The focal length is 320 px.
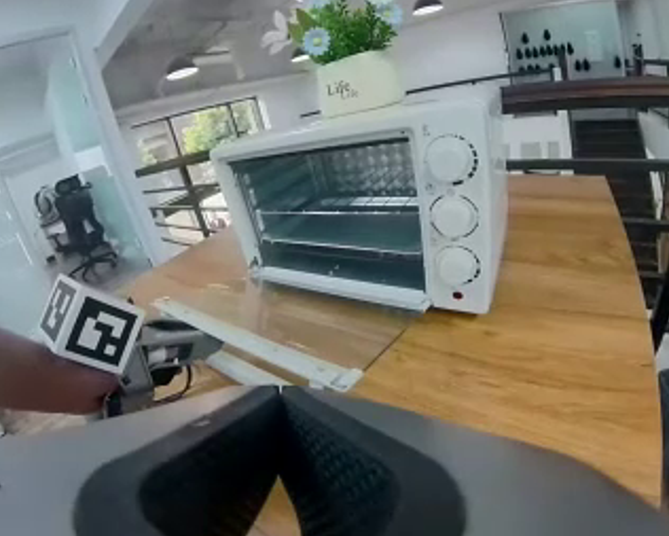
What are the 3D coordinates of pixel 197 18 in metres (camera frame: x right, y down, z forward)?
(-2.045, -3.892, 3.790)

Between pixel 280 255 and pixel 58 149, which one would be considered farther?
pixel 58 149

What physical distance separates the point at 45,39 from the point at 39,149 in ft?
3.341

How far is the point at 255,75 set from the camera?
5.012 meters

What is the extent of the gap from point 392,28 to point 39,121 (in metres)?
3.299

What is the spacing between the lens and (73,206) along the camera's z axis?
269.2 centimetres

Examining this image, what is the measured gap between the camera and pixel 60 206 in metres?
2.570

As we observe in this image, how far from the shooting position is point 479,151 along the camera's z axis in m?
0.299

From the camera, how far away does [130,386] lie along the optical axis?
263 mm

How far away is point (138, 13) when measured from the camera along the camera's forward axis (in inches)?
64.48

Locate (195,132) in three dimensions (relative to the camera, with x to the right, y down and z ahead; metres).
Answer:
(-2.248, -2.210, 4.606)

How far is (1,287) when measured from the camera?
1735 mm

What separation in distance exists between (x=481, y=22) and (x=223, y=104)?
4.786 meters

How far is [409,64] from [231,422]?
6.639 meters

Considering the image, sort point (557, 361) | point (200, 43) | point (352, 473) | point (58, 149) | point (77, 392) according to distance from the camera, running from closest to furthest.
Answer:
point (352, 473) < point (77, 392) < point (557, 361) < point (58, 149) < point (200, 43)

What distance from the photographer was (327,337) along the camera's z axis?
18.10 inches

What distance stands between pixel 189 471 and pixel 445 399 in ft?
1.066

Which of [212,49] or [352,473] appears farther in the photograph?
[212,49]

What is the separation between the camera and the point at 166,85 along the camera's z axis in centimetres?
399.2

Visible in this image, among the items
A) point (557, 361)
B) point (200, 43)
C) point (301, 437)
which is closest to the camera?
point (301, 437)

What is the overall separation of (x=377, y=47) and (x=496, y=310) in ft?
1.306

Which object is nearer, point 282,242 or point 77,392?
point 77,392

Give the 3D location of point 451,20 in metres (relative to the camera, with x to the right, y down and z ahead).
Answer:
(2.222, -4.255, 4.582)
